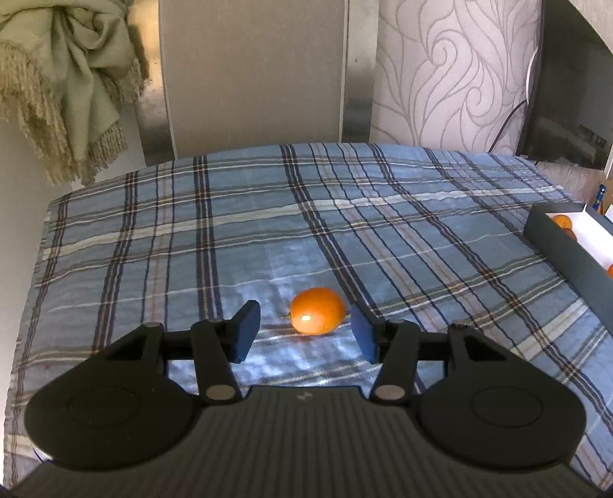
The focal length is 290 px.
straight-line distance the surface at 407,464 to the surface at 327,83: 48.2 centimeters
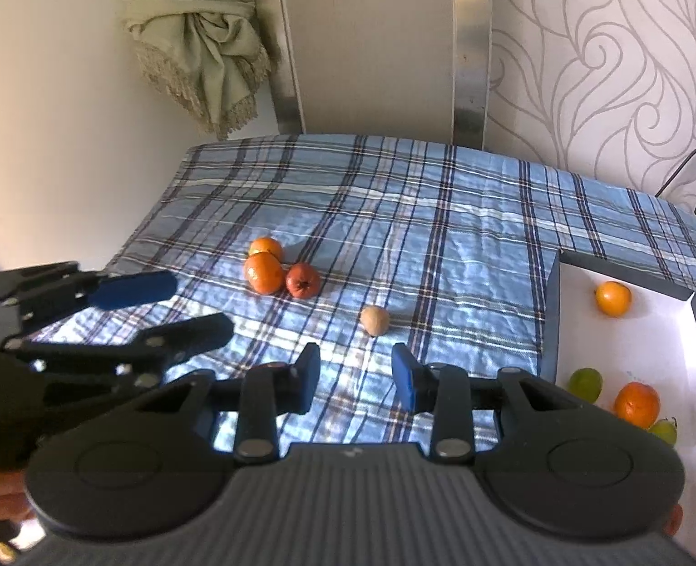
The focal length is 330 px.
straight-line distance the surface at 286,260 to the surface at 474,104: 38.1 centimeters
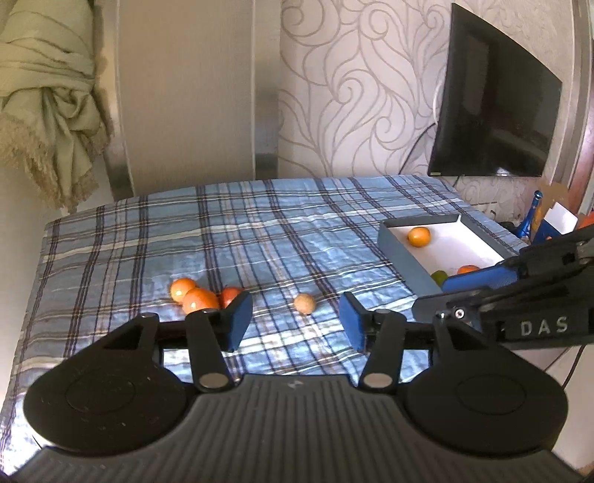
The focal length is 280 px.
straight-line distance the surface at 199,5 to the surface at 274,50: 18.8 centimeters
